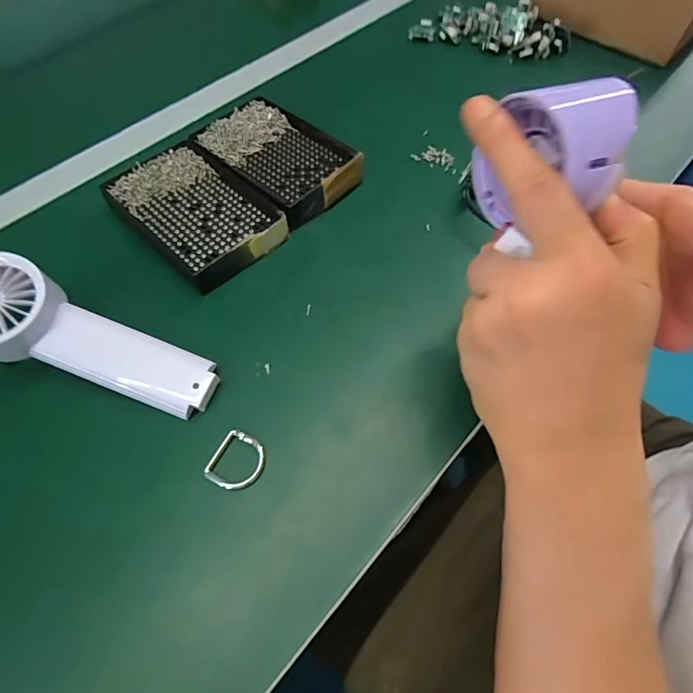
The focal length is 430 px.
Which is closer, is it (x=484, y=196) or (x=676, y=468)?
(x=484, y=196)

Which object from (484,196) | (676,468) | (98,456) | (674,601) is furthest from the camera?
(676,468)

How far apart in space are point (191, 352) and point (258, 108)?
26.2 cm

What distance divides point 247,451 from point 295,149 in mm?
277

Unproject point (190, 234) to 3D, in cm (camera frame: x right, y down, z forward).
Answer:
(-12.3, -8.8, 34.1)

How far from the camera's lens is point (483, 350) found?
204 millimetres

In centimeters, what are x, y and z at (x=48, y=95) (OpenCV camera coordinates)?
(-32.2, -27.1, 46.6)

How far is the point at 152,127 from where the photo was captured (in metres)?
0.434

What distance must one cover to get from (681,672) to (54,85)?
0.719 m

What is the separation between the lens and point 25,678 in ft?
0.823

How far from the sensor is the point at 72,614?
28.7 cm

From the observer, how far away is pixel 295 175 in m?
0.377

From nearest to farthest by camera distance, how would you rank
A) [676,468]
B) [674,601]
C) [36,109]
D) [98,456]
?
[674,601]
[98,456]
[676,468]
[36,109]

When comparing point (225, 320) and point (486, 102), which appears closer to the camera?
point (486, 102)

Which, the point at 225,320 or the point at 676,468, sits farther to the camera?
the point at 676,468

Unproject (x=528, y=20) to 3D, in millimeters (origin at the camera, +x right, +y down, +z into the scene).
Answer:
(213, -380, 503)

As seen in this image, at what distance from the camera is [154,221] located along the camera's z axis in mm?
348

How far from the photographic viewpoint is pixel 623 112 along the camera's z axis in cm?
19.7

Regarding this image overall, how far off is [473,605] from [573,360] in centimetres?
24.6

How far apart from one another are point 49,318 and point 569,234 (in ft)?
0.991

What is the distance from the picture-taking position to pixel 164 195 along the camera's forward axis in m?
0.363

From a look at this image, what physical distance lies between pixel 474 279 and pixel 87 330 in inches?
9.64

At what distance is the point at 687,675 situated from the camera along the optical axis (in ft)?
0.786
